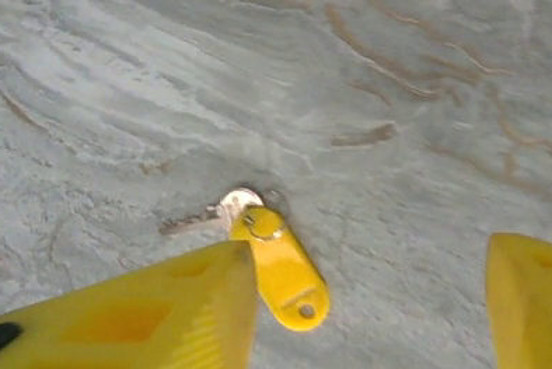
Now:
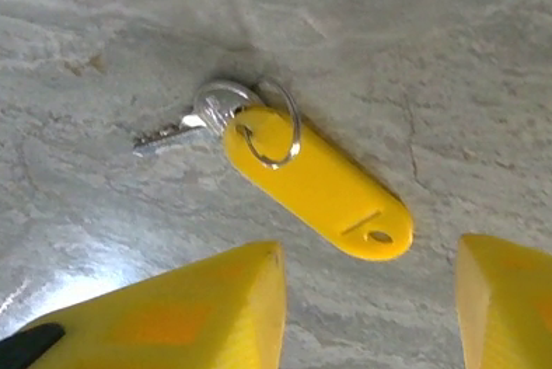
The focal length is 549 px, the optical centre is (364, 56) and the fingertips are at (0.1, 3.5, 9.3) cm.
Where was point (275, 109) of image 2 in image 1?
[270, 210]
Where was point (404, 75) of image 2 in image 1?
[347, 199]
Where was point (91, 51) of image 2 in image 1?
[164, 159]
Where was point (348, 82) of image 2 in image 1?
[316, 200]
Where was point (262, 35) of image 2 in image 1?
[278, 166]
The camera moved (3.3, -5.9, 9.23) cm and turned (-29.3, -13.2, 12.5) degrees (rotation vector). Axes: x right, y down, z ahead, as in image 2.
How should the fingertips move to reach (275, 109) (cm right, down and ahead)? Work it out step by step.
In image 1: (270, 210)
Lens distortion: small
With the camera's turn undone = (270, 210) rotated by (29.3, 13.2, -12.5) degrees = (403, -74)
Parallax in y = -74 - 109 = -183 px
Pixels from centre = -74 - 56 = -130 px
Depth = (focal length × move down - pixels from centre × move ahead) / parallax = (549 × (-5.9) - (-130) × 9.23) / (-183) = (-3239.1 - (-1199.9)) / (-183) = -2039.2 / (-183) = 11.1 cm
Right of the camera = (x - centre x) × depth / focal length = (275 - 364) × 11.1 / 549 = -1.8 cm
Down from the camera = (y - centre y) × depth / focal length = (109 - 56) × 11.1 / 549 = 1.1 cm
Offset = (right, down, depth) - fingertips = (-1.8, 1.1, 11.1) - (0.1, 3.5, 9.3) = (-1.9, -2.4, 1.8) cm
Between the fingers? no
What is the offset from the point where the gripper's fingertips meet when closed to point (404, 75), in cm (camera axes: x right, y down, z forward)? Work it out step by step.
In image 1: (347, 199)
Lens distortion: small
With the camera's turn undone = (347, 199) rotated by (29.3, 13.2, -12.5) degrees = (477, -101)
Parallax in y = -101 - 75 = -176 px
Pixels from centre = -101 - 56 = -157 px
Depth = (focal length × move down - pixels from centre × move ahead) / parallax = (549 × (-5.9) - (-157) × 9.23) / (-176) = (-3239.1 - (-1449.11)) / (-176) = -1789.99 / (-176) = 10.2 cm
Right of the camera = (x - centre x) × depth / focal length = (404 - 364) × 10.2 / 549 = 0.7 cm
Down from the camera = (y - centre y) × depth / focal length = (75 - 56) × 10.2 / 549 = 0.4 cm
Offset = (right, down, depth) - fingertips = (0.7, 0.4, 10.2) - (0.1, 3.5, 9.3) = (0.6, -3.1, 0.9) cm
Between the fingers? no
